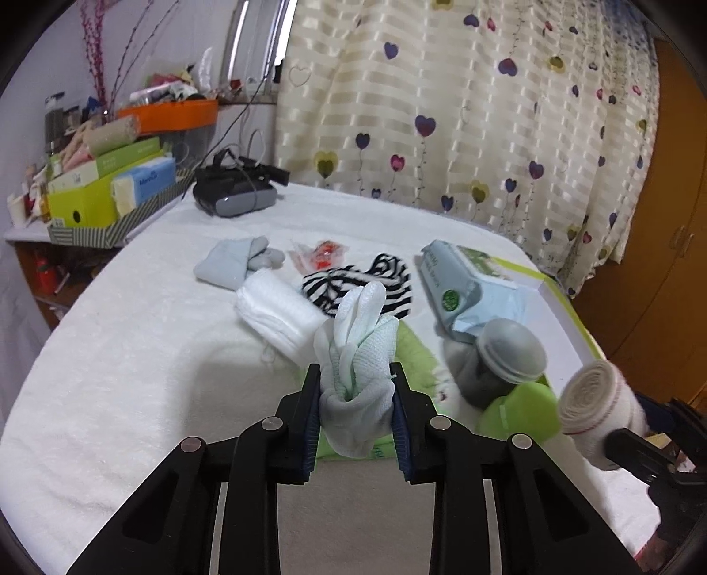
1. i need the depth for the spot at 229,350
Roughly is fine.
about 21 centimetres
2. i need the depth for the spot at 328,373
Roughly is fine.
about 11 centimetres
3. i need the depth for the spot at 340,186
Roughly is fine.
about 68 centimetres
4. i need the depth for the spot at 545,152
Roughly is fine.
about 64 centimetres
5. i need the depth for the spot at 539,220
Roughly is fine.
about 79 centimetres
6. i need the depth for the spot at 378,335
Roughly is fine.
about 12 centimetres
